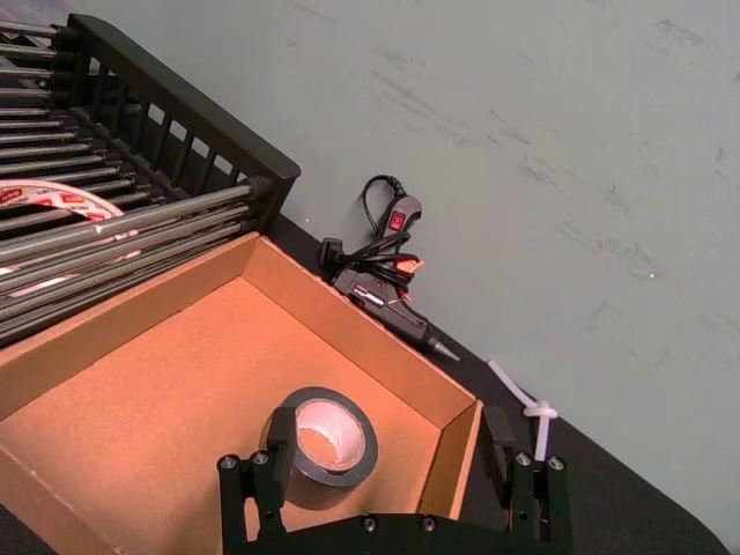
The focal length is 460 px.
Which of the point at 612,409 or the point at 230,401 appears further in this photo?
the point at 612,409

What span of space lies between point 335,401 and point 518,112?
24.7cm

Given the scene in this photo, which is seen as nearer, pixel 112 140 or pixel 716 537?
pixel 112 140

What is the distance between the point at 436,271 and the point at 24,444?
309 millimetres

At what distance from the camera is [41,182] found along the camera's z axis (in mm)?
277

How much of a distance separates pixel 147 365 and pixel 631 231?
341mm

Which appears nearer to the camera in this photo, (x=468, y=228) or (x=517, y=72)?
(x=517, y=72)

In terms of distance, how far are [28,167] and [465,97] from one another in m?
0.311

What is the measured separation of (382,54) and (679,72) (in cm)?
20.9

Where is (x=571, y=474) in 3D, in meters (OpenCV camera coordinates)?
(0.160, 0.153, 0.363)

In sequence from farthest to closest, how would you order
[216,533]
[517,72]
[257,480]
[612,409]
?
[612,409], [517,72], [216,533], [257,480]

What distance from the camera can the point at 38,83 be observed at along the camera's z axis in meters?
0.350

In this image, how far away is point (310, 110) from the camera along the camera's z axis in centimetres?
40.1

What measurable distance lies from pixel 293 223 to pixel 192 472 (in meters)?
0.275

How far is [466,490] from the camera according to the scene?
11.65 inches

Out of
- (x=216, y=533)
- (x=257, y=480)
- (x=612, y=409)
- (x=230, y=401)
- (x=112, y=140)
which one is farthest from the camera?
(x=612, y=409)

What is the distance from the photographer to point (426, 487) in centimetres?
27.6

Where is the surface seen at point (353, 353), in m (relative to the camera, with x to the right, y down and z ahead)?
(-0.015, 0.050, 0.330)

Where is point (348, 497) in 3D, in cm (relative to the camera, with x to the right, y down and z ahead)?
(-1.4, 11.7, 24.9)

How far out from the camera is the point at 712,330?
13.53 inches

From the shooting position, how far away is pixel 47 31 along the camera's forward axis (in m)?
0.322

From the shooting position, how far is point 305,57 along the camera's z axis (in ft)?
1.267

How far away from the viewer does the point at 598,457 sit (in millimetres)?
401
